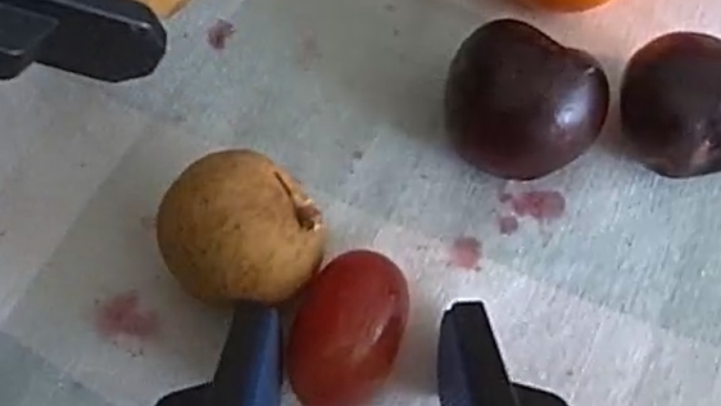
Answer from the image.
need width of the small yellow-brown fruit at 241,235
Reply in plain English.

Looks like 27 millimetres.

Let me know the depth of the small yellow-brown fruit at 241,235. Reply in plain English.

The depth is 122 millimetres.

